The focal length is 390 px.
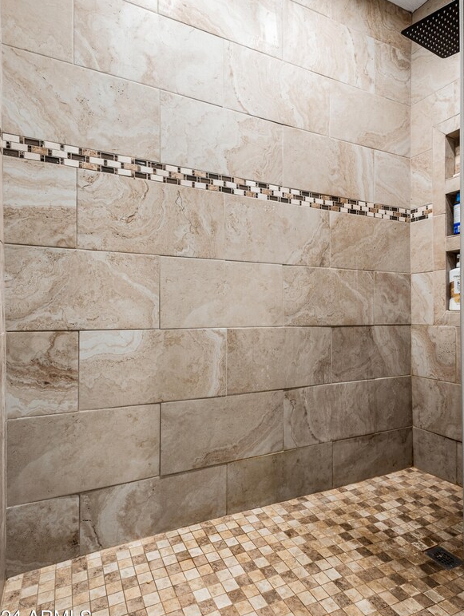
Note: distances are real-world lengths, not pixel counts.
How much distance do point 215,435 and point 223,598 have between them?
1.91ft

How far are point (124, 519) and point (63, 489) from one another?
0.88 feet

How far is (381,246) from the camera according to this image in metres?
2.12

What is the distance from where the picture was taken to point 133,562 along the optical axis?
4.55ft

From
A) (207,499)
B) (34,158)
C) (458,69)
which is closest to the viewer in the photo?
(34,158)

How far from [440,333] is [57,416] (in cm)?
188

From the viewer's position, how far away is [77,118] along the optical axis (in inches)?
56.1

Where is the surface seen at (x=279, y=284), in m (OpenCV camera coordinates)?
(0.22, -0.11, 1.81)

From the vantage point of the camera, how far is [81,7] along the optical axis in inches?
56.1

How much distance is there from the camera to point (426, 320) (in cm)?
216

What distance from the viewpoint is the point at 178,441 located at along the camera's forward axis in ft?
5.24

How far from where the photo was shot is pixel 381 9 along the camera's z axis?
6.95 ft

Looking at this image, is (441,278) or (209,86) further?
(441,278)

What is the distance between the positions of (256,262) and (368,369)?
34.2 inches

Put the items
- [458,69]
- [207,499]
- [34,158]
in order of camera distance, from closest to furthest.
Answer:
[34,158] < [207,499] < [458,69]

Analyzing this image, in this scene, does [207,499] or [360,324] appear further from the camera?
[360,324]

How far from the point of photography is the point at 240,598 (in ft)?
3.96

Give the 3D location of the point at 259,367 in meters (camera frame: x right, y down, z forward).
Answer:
(0.12, 0.27, 1.77)

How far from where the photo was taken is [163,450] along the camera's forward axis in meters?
1.57

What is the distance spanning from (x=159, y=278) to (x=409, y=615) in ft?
4.48

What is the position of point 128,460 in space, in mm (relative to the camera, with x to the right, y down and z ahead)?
(-395, 588, 1508)

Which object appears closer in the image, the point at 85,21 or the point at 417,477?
the point at 85,21

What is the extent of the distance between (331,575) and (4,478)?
1.13 meters
